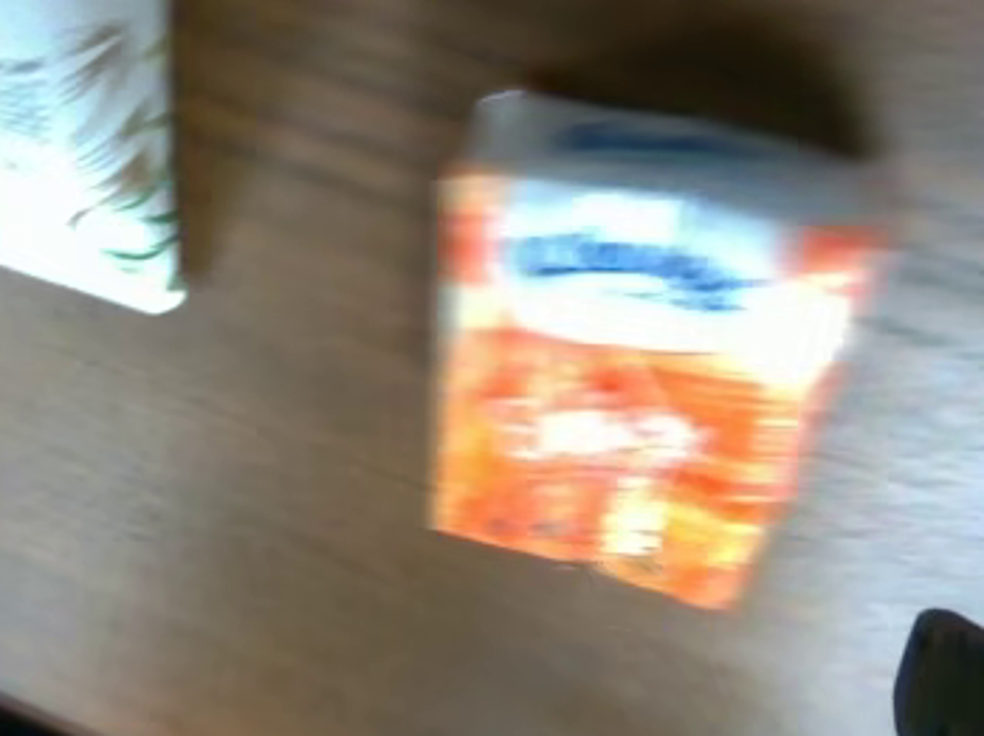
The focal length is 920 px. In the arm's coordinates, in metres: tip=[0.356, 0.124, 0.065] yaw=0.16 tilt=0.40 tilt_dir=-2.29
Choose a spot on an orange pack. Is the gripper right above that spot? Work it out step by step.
Orange pack: at (658, 241)
Spot straight below the gripper: (533, 372)
Error right in the image ≈ 0.013 m
Error up in the image ≈ 0.024 m
Image right, in the arm's axes = (cos(yaw), sin(yaw)) = (cos(0.16), sin(0.16)) = (0.987, 0.159)
Image up, in the arm's axes = (-sin(yaw), cos(yaw)) = (-0.159, 0.987)
Move = error right · image right + error up · image up = 0.013 · (0.987, 0.159) + 0.024 · (-0.159, 0.987) = (0.009, 0.026) m
Goal = tip + move = (0.356, 0.124) + (0.009, 0.026) = (0.365, 0.150) m
Distance to move = √(0.009² + 0.026²) = 0.028 m
Lined up (within 0.02 m)? 0.028 ≥ 0.02, so no
